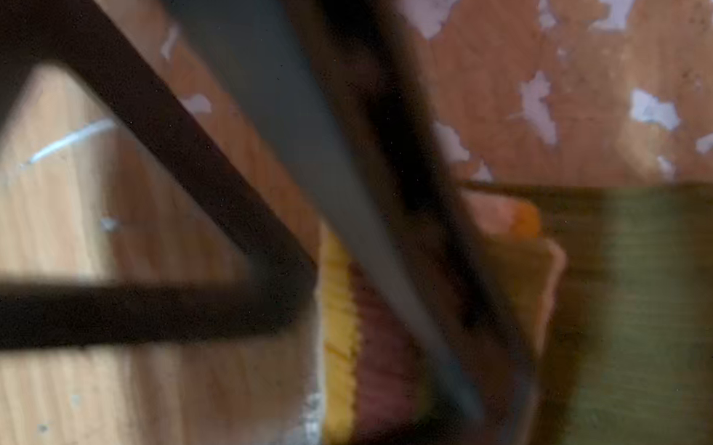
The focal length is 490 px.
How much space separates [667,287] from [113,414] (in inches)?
5.11

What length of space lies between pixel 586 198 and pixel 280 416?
81 mm

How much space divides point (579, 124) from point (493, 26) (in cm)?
2.6

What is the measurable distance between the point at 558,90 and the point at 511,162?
1.7 cm

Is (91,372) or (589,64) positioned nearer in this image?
(589,64)

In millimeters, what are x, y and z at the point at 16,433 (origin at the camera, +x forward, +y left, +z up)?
(132, 86, -51)

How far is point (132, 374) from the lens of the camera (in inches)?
4.85

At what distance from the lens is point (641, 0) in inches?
3.68

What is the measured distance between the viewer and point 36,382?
13.0 cm

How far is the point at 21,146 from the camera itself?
13.1 cm

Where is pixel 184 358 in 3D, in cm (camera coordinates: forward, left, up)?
(12.0, 4.0, -3.0)

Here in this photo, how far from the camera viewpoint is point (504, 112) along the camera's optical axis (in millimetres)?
100

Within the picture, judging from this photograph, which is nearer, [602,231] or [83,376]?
[602,231]

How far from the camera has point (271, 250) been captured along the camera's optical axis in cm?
10.3

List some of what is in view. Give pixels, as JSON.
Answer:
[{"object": "olive-green sock", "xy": [661, 343]}]

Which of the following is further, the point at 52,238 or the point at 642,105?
the point at 52,238

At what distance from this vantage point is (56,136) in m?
0.128

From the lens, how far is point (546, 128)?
0.098 meters
